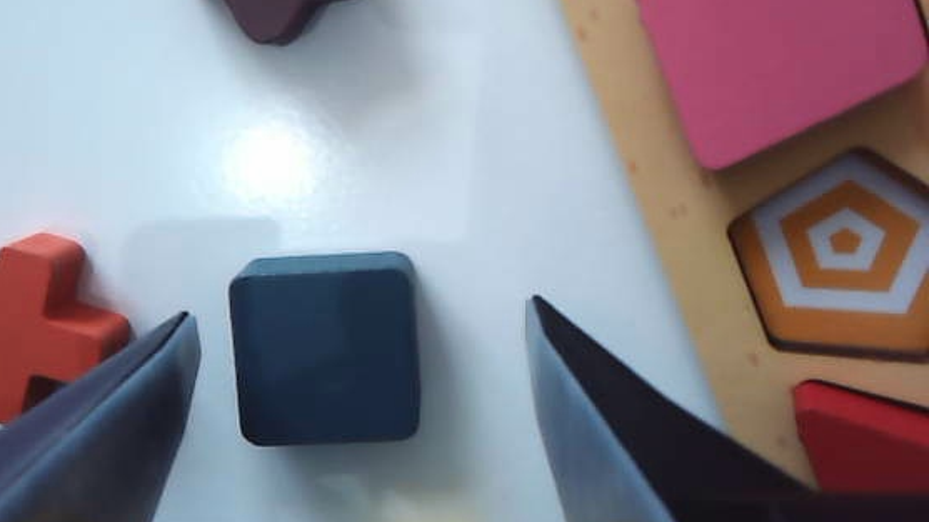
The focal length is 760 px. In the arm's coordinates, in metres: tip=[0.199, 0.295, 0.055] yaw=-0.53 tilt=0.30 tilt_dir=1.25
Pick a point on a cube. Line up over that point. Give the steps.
Cube: pixel (326, 346)
Where the gripper would land: (359, 326)
Error right in the image ≈ -0.005 m
Error up in the image ≈ -0.003 m
Image right, in the arm's axes = (cos(yaw), sin(yaw)) = (cos(-0.53), sin(-0.53)) = (0.863, -0.506)
Image up, in the arm's axes = (-sin(yaw), cos(yaw)) = (0.506, 0.863)
Move = error right · image right + error up · image up = -0.005 · (0.863, -0.506) + (-0.003) · (0.506, 0.863) = (-0.006, 0.000) m
Target = tip + move = (0.199, 0.295) + (-0.006, 0.000) = (0.193, 0.295) m
Distance to move = √((-0.006)² + 0.000²) = 0.006 m
Lined up before the move (within 0.02 m)? 0.006 < 0.02, so yes
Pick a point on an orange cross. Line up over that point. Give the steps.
Orange cross: pixel (22, 324)
Where the gripper would land: (359, 326)
Error right in the image ≈ -0.060 m
Error up in the image ≈ -0.005 m
Image right, in the arm's axes = (cos(yaw), sin(yaw)) = (cos(-0.53), sin(-0.53)) = (0.863, -0.506)
Image up, in the arm's axes = (-sin(yaw), cos(yaw)) = (0.506, 0.863)
Move = error right · image right + error up · image up = -0.060 · (0.863, -0.506) + (-0.005) · (0.506, 0.863) = (-0.054, 0.026) m
Target = tip + move = (0.199, 0.295) + (-0.054, 0.026) = (0.145, 0.321) m
Distance to move = √((-0.054)² + 0.026²) = 0.060 m
Lined up before the move (within 0.02 m)? 0.060 ≥ 0.02, so no
